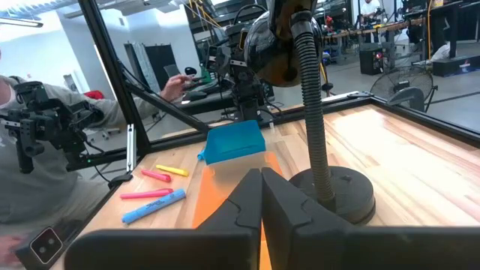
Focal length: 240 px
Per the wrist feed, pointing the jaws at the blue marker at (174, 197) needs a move down.
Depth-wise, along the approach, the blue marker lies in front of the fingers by 12 inches.
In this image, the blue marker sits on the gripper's left.
